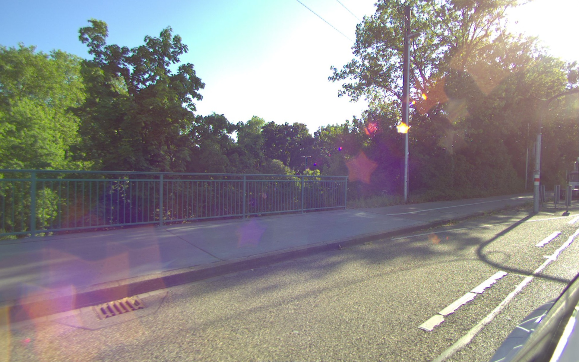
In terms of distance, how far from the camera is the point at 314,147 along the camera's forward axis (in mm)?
55737

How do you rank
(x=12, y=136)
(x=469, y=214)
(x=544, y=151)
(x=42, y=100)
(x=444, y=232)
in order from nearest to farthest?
(x=444, y=232) → (x=469, y=214) → (x=12, y=136) → (x=544, y=151) → (x=42, y=100)

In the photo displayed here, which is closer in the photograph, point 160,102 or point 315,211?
point 160,102

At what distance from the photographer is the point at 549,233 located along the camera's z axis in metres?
8.33

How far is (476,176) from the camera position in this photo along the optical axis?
23815 millimetres

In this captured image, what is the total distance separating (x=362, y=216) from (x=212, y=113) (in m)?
6.69

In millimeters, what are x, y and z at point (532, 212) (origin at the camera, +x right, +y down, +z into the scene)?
(11381, 1536, 13798)

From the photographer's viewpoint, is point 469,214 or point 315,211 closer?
point 315,211

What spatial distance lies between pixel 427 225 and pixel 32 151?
2834 cm

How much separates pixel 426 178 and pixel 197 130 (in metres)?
15.1

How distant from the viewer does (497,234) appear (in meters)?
8.15

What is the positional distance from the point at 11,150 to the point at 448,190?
30.1 meters

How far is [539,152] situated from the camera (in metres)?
42.5

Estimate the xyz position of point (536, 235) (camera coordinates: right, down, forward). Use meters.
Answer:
(6.77, 1.50, 8.08)

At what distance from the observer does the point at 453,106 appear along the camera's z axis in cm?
1817

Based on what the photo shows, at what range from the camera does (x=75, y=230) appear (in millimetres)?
6868

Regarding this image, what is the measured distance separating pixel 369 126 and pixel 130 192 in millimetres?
14864

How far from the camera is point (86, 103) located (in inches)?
325

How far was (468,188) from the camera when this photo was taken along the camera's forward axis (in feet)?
68.7

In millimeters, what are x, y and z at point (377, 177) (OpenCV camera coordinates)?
(5606, 22, 18360)

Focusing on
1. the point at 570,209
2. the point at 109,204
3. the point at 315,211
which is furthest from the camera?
the point at 570,209

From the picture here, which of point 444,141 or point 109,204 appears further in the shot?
point 444,141

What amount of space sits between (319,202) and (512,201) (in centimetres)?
1400
